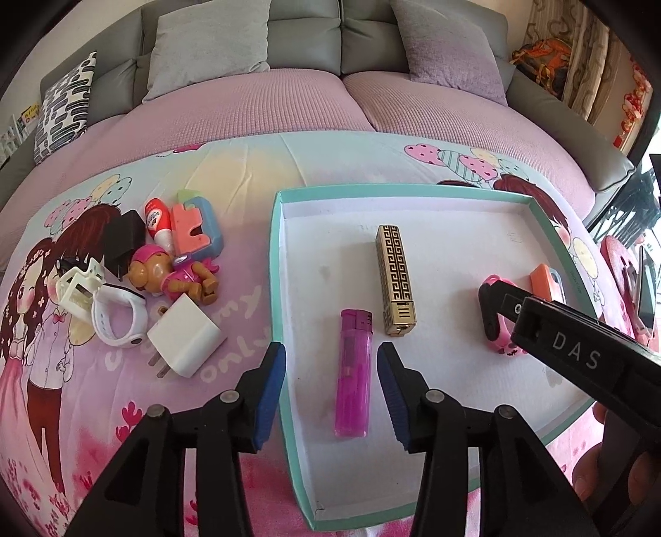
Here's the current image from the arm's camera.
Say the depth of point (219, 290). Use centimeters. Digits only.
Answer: 18
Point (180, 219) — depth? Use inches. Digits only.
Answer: 8
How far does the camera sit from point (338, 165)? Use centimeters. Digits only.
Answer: 26
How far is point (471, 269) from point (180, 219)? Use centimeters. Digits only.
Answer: 26
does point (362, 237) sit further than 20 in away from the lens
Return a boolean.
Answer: False
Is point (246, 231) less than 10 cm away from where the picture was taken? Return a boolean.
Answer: False
